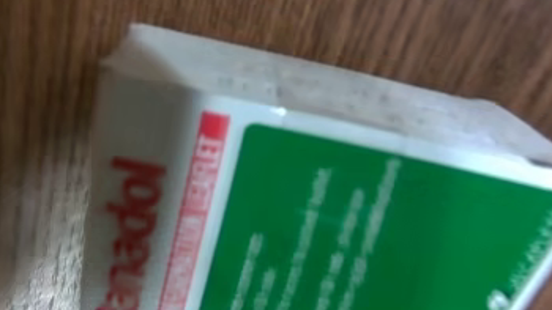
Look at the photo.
[request] Estimate depth: pixel (x=470, y=30). Answer in a sentence.
[reply] From the lens, pixel (x=470, y=30) is about 77 millimeters away.
[request] Estimate depth: pixel (x=41, y=227). Answer in a sentence.
[reply] From the lens, pixel (x=41, y=227) is about 82 millimeters away.
[request] Estimate depth: pixel (x=355, y=3). Answer in a sentence.
[reply] From the lens, pixel (x=355, y=3) is about 74 millimeters away.
[request] Estimate depth: pixel (x=21, y=178). Answer in a sentence.
[reply] From the lens, pixel (x=21, y=178) is about 78 millimeters away.
[request] Estimate depth: pixel (x=3, y=213). Answer in a sentence.
[reply] From the lens, pixel (x=3, y=213) is about 80 millimeters away.
[request] Estimate depth: pixel (x=331, y=81). Answer in a sentence.
[reply] From the lens, pixel (x=331, y=81) is about 68 millimeters away.
[request] Estimate the camera's range to pixel (x=35, y=62). Answer in a sentence.
[reply] Relative to the camera, pixel (x=35, y=62) sits at a depth of 71 millimeters.
[request] For the log: distance between pixel (x=355, y=3) and pixel (x=470, y=30)? Answer in a sentence.
[reply] Between pixel (x=355, y=3) and pixel (x=470, y=30), the distance is 17 millimeters.
